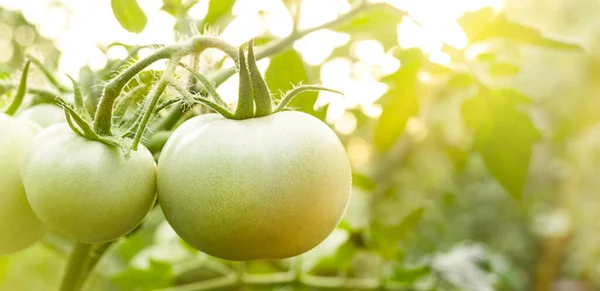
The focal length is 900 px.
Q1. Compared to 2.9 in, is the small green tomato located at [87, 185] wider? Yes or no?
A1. No.

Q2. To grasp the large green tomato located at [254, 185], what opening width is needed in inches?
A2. 2.8

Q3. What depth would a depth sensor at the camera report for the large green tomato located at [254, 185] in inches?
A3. 12.8

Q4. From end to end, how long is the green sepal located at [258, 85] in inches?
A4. 1.1

